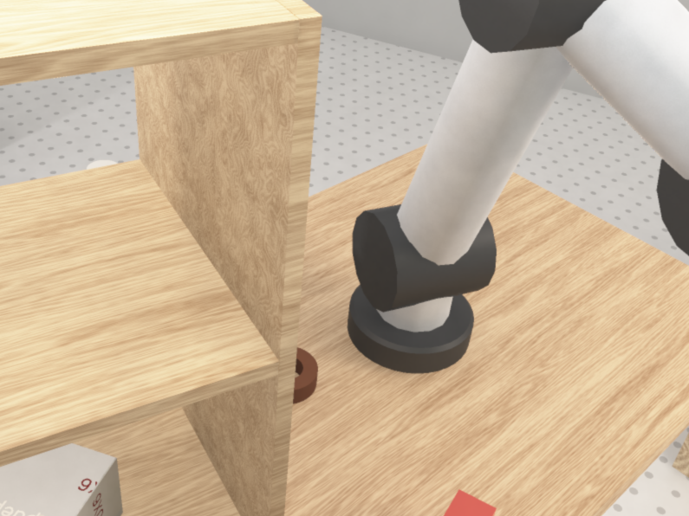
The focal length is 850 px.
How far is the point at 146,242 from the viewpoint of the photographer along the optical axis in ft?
1.966

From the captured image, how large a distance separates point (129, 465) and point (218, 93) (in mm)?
359

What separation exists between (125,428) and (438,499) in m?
0.278

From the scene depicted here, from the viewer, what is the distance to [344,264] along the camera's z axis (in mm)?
974

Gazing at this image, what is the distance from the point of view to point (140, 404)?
18.88 inches

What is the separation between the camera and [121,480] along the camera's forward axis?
2.288 ft

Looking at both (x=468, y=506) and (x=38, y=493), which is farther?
(x=468, y=506)

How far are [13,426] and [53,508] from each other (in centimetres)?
15.8

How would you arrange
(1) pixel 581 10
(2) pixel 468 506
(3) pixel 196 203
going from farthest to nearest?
1. (2) pixel 468 506
2. (3) pixel 196 203
3. (1) pixel 581 10

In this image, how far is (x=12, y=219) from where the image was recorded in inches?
23.90

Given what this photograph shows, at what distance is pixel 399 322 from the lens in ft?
2.745

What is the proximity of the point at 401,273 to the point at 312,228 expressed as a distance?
0.280 meters

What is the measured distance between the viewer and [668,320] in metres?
0.945

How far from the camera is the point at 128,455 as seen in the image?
71.8 centimetres

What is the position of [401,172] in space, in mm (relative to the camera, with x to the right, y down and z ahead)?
(77, -115, 1147)

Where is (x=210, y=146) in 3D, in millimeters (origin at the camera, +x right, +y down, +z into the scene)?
(-84, -70, 532)

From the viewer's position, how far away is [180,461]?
2.353 feet

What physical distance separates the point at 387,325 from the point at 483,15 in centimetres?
36.3

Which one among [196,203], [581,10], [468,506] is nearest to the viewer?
[581,10]

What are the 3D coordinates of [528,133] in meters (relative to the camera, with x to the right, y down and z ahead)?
(0.140, -0.095, 0.648)

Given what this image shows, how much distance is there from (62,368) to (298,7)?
0.826 feet

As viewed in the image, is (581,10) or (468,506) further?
(468,506)
